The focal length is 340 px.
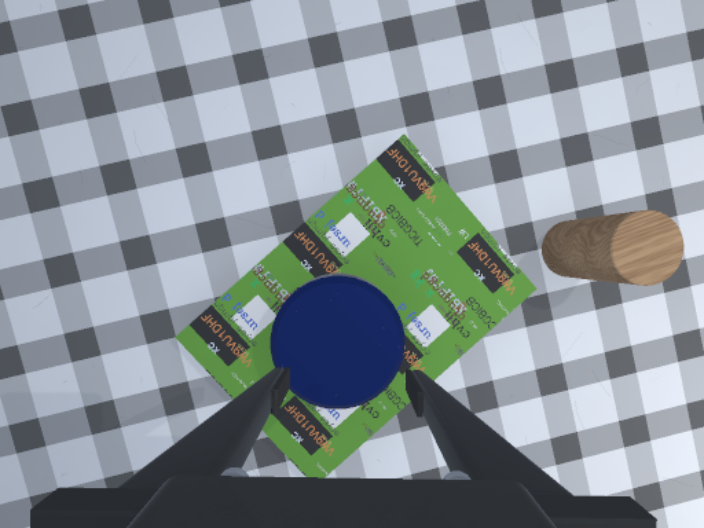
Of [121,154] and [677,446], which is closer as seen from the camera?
[121,154]

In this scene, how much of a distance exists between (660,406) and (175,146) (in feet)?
1.432

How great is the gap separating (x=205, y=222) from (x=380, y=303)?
0.149 metres

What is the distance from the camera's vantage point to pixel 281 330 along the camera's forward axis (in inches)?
8.24

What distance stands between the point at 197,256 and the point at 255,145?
0.096 metres

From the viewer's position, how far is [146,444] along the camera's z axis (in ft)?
0.868

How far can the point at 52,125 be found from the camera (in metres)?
0.254

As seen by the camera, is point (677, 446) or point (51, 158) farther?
point (677, 446)

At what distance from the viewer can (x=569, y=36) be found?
265 mm

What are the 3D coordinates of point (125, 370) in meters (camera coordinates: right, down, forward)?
(-0.174, 0.082, 0.262)

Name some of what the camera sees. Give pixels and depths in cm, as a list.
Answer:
- cylinder (615,248): 20.0 cm
- can (338,341): 21.1 cm
- book (393,252): 24.5 cm

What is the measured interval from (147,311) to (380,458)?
0.704 feet

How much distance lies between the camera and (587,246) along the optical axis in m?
0.219

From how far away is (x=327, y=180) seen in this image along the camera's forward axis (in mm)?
262

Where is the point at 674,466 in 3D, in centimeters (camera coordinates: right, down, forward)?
(26.5, 16.7, 28.0)

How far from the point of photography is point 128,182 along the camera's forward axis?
257 mm

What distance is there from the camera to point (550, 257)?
0.259 meters
